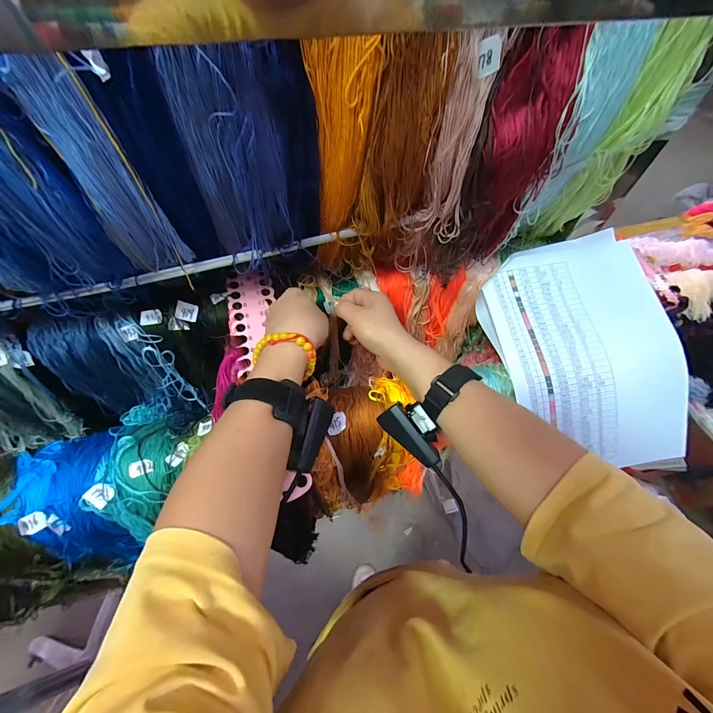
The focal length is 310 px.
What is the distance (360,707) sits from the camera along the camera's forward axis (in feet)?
0.586

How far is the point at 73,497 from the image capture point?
30.7cm

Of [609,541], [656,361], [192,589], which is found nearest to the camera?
[192,589]

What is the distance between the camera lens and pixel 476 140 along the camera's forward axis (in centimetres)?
27.8

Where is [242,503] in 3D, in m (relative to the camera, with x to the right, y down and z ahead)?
(-0.070, 0.090, 0.192)

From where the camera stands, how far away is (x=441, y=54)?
0.755ft

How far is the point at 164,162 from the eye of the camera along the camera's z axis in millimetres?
238

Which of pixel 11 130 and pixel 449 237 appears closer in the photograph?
pixel 11 130

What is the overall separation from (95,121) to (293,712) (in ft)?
1.294

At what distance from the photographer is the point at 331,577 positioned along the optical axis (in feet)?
3.870

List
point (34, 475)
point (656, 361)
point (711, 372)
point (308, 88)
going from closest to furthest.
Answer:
point (308, 88) < point (34, 475) < point (656, 361) < point (711, 372)

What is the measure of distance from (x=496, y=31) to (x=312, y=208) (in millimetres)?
188

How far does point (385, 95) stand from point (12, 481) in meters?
0.495

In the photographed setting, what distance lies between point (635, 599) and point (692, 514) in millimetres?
1738

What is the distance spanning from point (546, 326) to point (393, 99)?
1.011 ft

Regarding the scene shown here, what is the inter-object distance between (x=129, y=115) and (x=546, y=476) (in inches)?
15.56

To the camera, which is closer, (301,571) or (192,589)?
(192,589)

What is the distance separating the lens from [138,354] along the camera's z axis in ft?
1.285

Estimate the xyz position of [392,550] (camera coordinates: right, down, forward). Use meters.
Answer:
(0.137, 0.729, 1.182)

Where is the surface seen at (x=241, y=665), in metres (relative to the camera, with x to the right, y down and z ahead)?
(-0.056, 0.151, 0.154)

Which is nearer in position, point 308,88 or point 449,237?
point 308,88

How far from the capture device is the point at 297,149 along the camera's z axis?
25.2cm

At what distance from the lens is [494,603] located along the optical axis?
22.7cm
